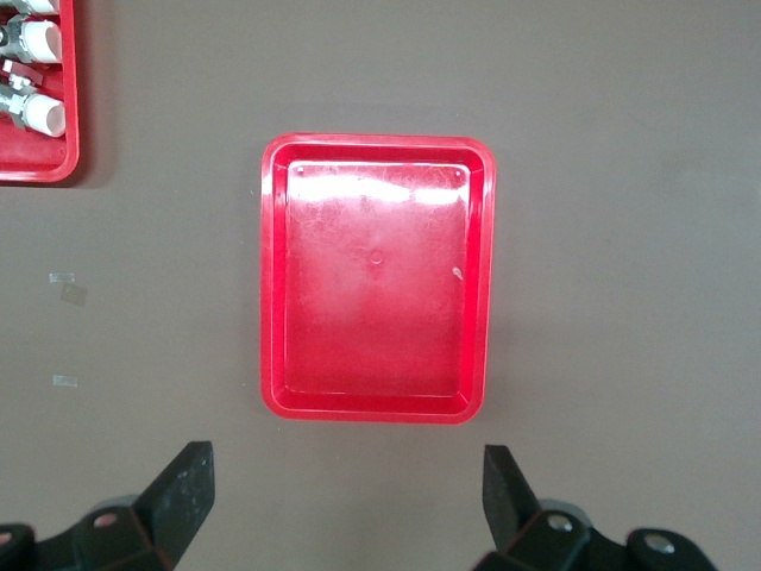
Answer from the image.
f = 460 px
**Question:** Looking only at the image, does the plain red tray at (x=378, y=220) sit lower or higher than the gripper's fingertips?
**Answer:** higher

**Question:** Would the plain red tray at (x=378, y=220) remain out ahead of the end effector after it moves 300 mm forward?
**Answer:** yes

